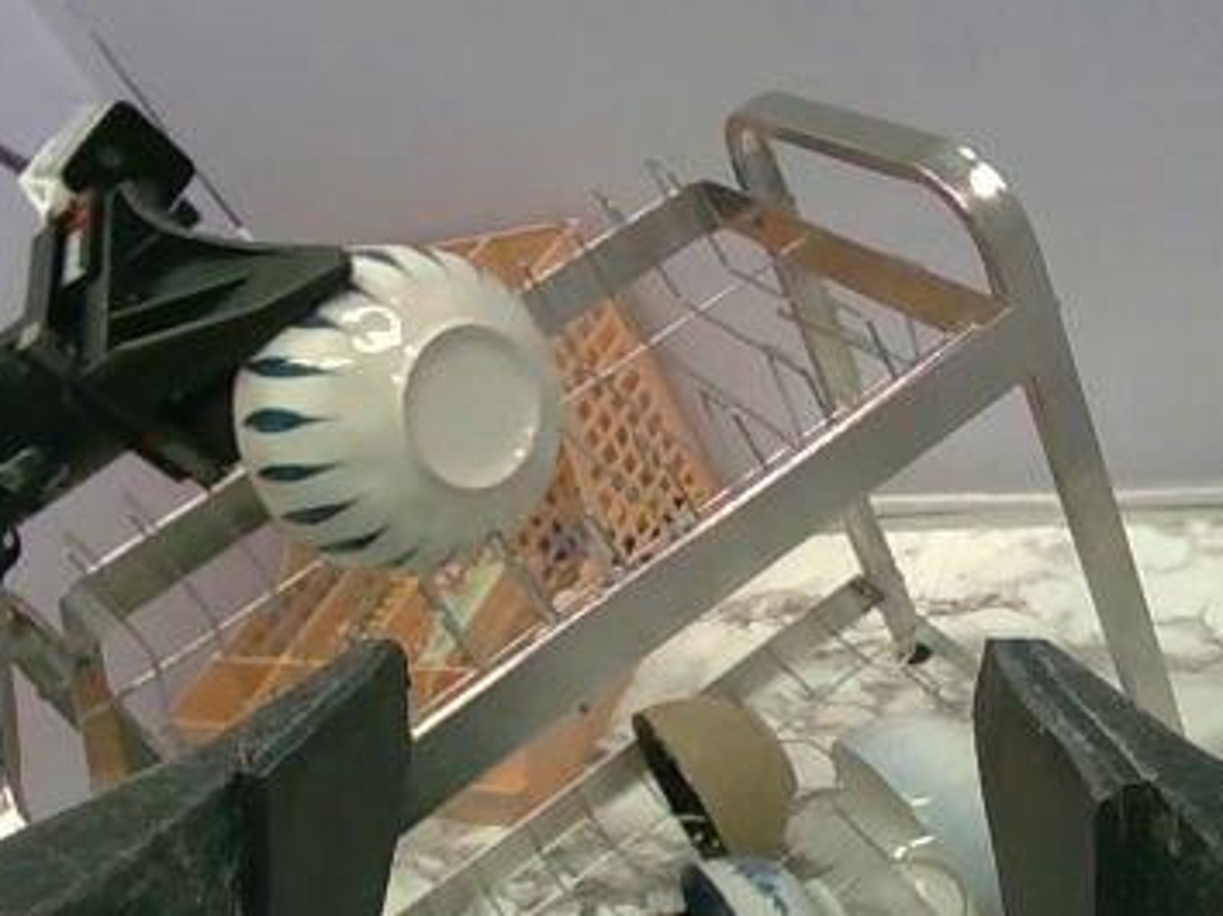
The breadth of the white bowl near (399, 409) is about 10.5 centimetres.
